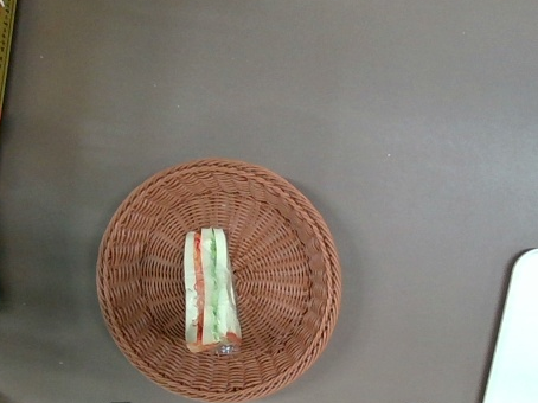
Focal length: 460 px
The sandwich vs the basket at (283, 254): which is smaller in real life?
[A] the sandwich
[B] the basket
=> [A]
camera frame: the location of the basket at (283, 254) relative to the sandwich at (212, 327), as left/right, up/down, forward/back distances?
[A] 7.2 centimeters to the left, 8.0 centimeters down and 8.2 centimeters forward
[B] 7.2 centimeters to the left, 8.0 centimeters up and 8.2 centimeters forward
[C] 7.2 centimeters to the right, 8.0 centimeters down and 8.2 centimeters forward
[D] 7.2 centimeters to the right, 8.0 centimeters up and 8.2 centimeters forward
=> [D]
